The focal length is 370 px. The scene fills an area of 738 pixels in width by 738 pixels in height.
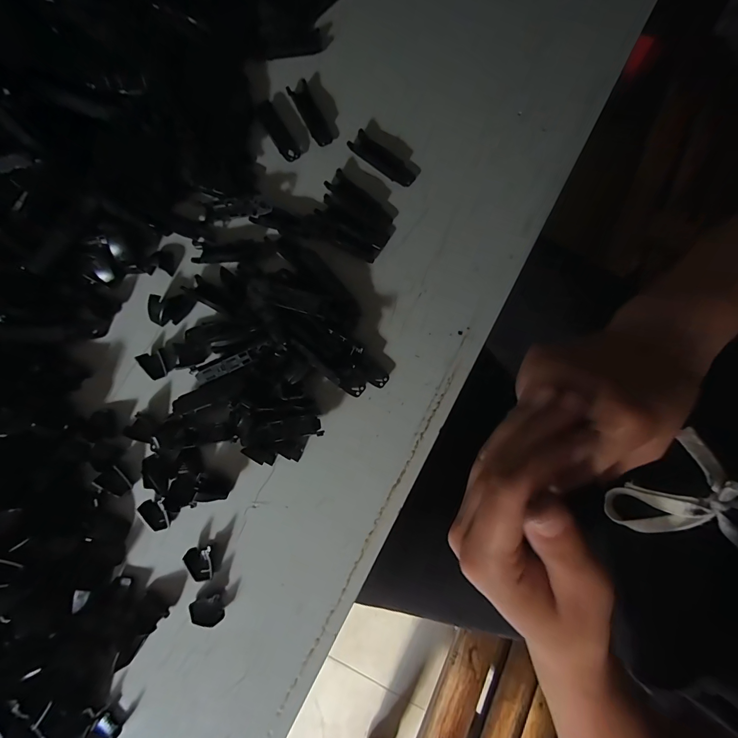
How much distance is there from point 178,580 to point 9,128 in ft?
1.20

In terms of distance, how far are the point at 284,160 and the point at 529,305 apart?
11.38 inches

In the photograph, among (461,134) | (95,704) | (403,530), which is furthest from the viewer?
(403,530)

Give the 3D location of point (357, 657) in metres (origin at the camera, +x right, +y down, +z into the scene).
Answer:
(-0.024, 0.594, 0.760)

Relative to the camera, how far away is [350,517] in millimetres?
271

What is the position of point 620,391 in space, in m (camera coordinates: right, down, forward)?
(0.117, 0.010, 0.171)

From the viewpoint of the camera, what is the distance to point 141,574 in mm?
263

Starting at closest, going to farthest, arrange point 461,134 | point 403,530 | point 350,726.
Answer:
point 461,134
point 403,530
point 350,726

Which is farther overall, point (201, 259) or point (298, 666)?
point (201, 259)

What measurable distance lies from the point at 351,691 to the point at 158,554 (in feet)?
2.37

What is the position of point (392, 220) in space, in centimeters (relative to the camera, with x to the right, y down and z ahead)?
(2.0, -12.5, 30.9)

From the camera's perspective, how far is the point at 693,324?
197 mm

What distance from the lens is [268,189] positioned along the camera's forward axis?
1.031ft

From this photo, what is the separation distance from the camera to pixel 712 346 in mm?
193

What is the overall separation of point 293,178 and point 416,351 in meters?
0.19

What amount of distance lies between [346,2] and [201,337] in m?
0.35

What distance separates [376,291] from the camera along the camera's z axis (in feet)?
0.98

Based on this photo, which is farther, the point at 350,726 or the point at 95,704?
the point at 350,726

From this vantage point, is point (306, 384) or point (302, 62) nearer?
point (306, 384)

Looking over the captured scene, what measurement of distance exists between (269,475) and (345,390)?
0.09 metres

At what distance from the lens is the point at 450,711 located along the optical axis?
46.6 centimetres

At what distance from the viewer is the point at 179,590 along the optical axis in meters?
0.26

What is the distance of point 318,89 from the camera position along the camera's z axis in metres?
0.34
